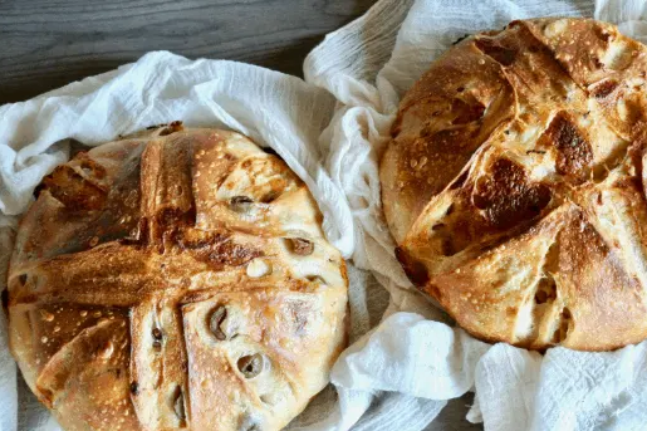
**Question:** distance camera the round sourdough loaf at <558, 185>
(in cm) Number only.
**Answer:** 71.1

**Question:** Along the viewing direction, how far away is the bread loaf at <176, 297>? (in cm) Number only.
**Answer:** 70.6

